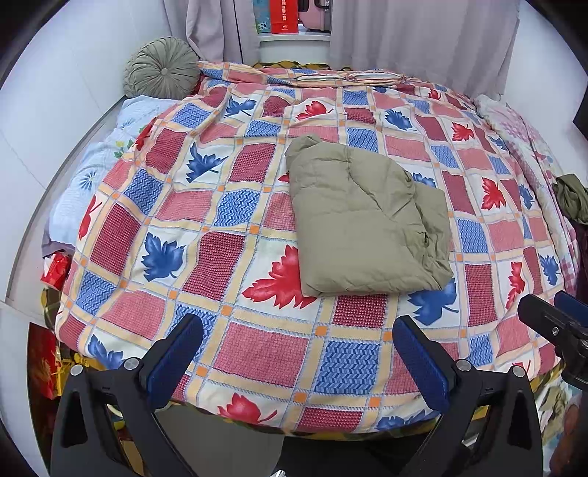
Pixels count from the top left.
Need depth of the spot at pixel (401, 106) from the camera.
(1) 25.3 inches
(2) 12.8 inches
1
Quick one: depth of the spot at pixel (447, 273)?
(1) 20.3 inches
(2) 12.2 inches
2
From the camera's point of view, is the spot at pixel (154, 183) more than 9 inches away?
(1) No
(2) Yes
2
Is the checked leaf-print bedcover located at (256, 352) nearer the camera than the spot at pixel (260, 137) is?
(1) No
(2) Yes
2
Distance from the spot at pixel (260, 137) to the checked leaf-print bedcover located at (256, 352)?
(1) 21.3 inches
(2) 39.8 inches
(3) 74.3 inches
1
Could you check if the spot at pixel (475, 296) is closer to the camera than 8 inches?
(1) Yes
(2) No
2
